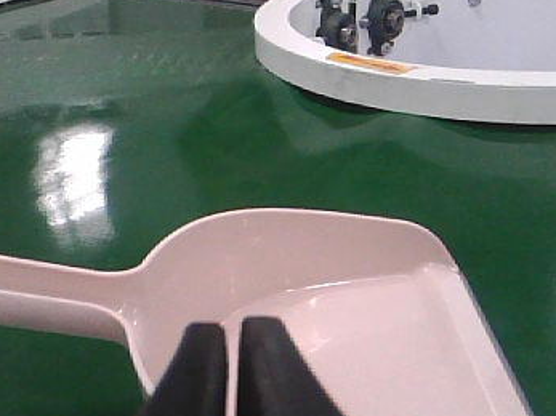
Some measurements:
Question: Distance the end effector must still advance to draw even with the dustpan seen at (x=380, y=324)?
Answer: 24.3 centimetres

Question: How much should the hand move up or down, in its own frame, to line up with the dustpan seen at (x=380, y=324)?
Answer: down: 14.4 centimetres

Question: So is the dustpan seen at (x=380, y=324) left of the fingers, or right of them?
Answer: right

